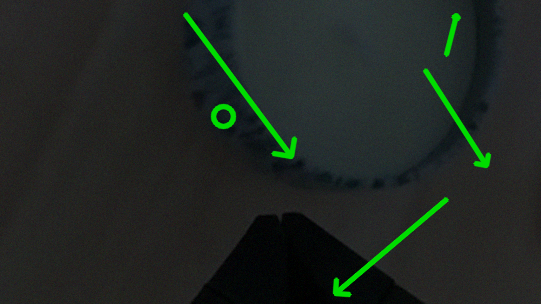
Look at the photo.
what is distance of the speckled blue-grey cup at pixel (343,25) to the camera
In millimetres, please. 105 mm
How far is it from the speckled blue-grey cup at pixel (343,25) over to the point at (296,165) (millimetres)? 28 mm
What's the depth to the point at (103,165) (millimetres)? 120 mm
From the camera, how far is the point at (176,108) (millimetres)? 125 mm
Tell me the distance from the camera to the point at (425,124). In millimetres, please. 112 mm
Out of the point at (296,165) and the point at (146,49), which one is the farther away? The point at (146,49)
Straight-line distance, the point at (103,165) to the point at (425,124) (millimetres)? 67 mm
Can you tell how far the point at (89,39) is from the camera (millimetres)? 255 mm
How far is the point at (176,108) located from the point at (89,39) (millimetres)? 151 mm
